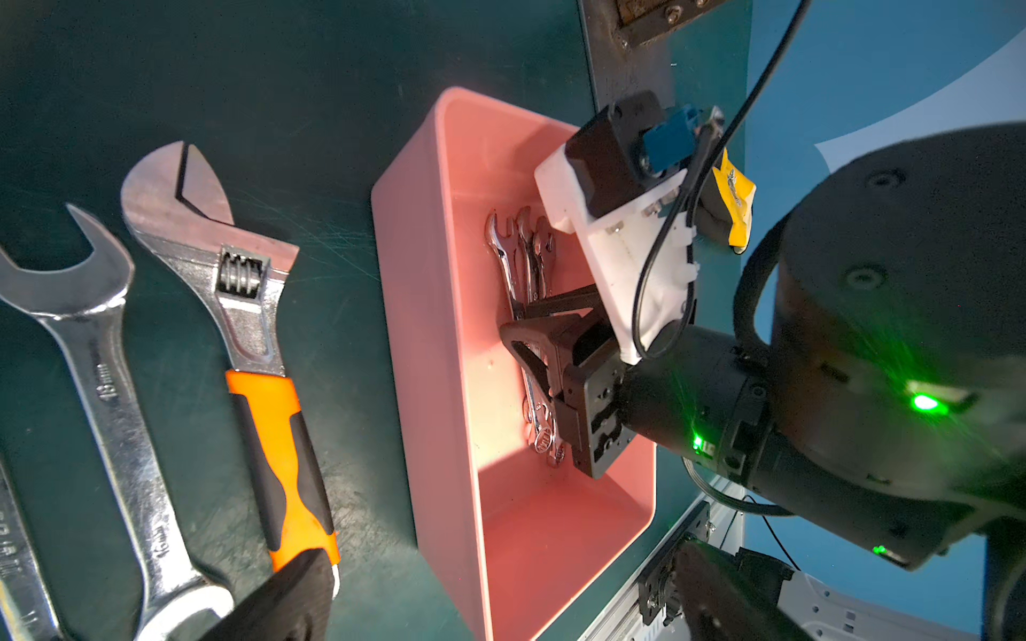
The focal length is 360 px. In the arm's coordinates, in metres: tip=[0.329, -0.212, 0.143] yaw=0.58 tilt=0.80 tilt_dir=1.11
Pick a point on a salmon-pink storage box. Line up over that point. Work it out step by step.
Salmon-pink storage box: pixel (525, 528)
Going straight down, the gripper lands at: (347, 416)
Error right in the image ~ 0.108 m
Error up in the image ~ -0.092 m
Image right, in the arm's axes = (cos(yaw), sin(yaw)) = (cos(0.58), sin(0.58)) = (0.836, 0.548)
Image up, in the arm's axes = (-sin(yaw), cos(yaw)) = (-0.548, 0.836)
Move = error right * image right + error up * image up = 0.108 * (0.836, 0.548) + (-0.092) * (-0.548, 0.836) = (0.141, -0.018) m
New position = tip + move = (0.329, -0.212) + (0.141, -0.018) = (0.470, -0.230) m
Distance to move = sqrt(0.141**2 + (-0.018)**2) = 0.142 m
Lined up before the move (within 0.02 m)? 0.142 >= 0.02, so no
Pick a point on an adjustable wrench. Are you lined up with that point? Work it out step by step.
Adjustable wrench: pixel (233, 263)
Going straight down, the gripper lands at: (347, 416)
Error right in the image ~ -0.045 m
Error up in the image ~ 0.072 m
Image right, in the arm's axes = (cos(yaw), sin(yaw)) = (cos(0.58), sin(0.58)) = (0.836, 0.548)
Image up, in the arm's axes = (-sin(yaw), cos(yaw)) = (-0.548, 0.836)
Move = error right * image right + error up * image up = -0.045 * (0.836, 0.548) + 0.072 * (-0.548, 0.836) = (-0.077, 0.036) m
New position = tip + move = (0.329, -0.212) + (-0.077, 0.036) = (0.252, -0.176) m
Distance to move = sqrt((-0.077)**2 + 0.036**2) = 0.085 m
Lined up (within 0.02 m)? 0.085 >= 0.02, so no
